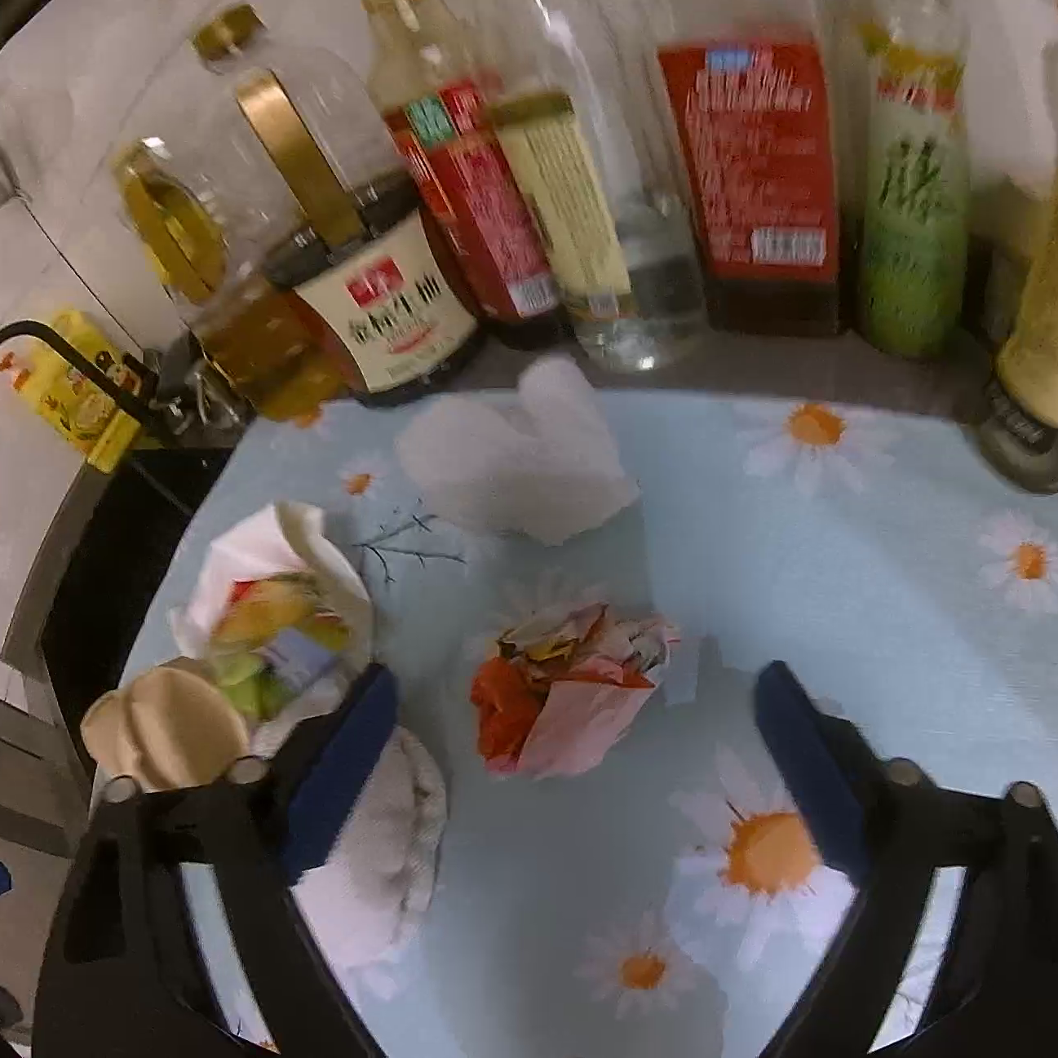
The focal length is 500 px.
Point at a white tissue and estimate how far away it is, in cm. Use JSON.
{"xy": [537, 471], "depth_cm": 16.0}
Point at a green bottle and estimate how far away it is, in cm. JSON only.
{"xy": [904, 209], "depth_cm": 12.8}
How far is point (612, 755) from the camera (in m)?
0.144
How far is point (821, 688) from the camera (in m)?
0.134
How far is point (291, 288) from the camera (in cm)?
20.1
